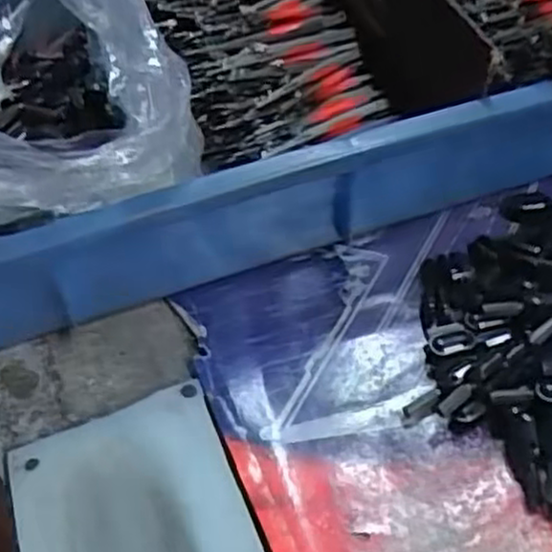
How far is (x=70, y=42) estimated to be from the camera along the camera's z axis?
1.641 ft

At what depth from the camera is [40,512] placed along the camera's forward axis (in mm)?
319

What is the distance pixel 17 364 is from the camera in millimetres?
382

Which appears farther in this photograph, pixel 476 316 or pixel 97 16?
pixel 97 16

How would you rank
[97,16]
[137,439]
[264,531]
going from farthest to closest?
[97,16]
[137,439]
[264,531]

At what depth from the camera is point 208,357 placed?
37.2 centimetres

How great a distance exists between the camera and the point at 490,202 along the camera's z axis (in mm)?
442

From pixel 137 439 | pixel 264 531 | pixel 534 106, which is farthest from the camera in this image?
pixel 534 106

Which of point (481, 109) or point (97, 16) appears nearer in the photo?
point (481, 109)

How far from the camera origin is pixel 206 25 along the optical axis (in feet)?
1.529

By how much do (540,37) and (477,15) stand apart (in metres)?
0.039

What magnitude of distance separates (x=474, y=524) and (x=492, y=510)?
0.011 m

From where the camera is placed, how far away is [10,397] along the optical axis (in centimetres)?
36.7

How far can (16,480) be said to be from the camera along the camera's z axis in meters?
0.332

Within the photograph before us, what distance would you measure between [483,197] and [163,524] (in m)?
0.259

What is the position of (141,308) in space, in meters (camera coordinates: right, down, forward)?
(-0.072, 0.018, 0.399)

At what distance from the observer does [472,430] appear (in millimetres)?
343

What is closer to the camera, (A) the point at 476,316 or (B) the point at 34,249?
(B) the point at 34,249

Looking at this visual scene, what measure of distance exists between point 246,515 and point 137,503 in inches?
1.86

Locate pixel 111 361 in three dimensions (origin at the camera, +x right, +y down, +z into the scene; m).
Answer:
(-0.084, 0.044, 0.381)

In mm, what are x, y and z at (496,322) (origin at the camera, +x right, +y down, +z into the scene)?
(108, 23, 366)

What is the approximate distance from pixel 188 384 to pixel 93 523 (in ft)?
0.255

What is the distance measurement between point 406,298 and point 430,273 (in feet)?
0.067
